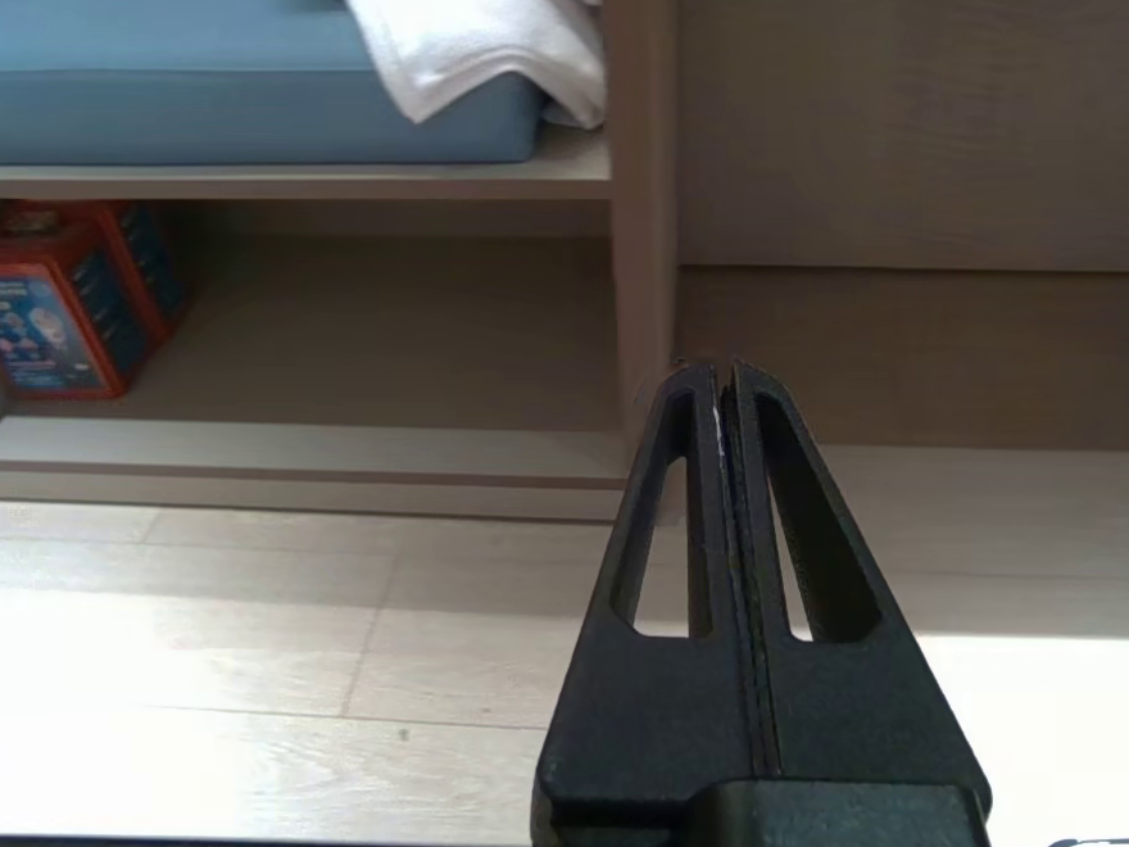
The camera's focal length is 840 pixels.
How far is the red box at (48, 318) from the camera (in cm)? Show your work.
Real span ≈ 20.3 cm
Edges: (12, 235), (84, 398)
Apparent span = √((84 - 12)² + (398 - 235)²) = 178 px
Distance from the camera = focal length · real span / apparent span = 840 · 20.3 / 178 = 95.8 cm
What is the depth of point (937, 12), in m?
1.02
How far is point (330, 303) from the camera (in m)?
1.15
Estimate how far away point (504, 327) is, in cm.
110.3
